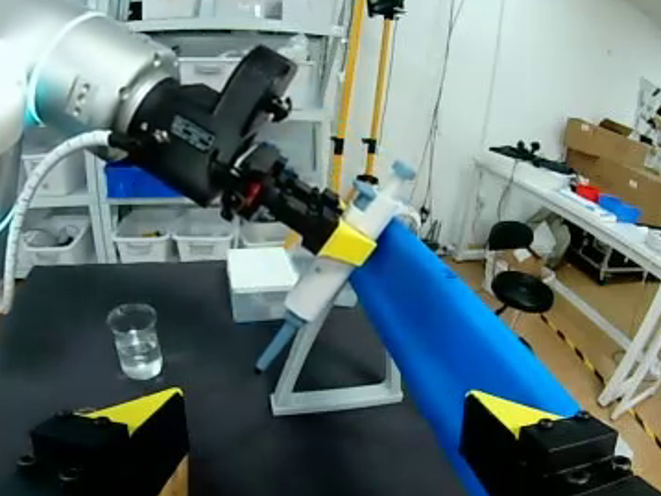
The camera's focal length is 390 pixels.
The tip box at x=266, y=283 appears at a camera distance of 23.1 inches.
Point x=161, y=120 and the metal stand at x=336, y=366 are 16.0 inches apart.
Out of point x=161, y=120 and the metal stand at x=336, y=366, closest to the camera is point x=161, y=120.
